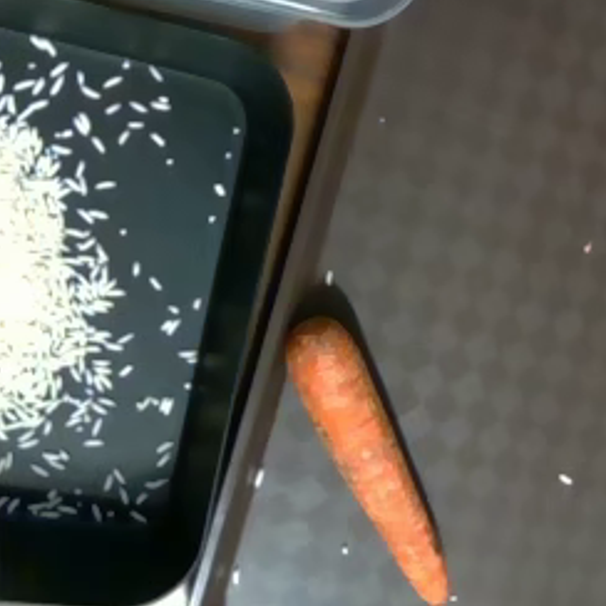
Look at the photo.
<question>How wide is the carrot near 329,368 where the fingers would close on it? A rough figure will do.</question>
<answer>My estimate is 2 centimetres.</answer>
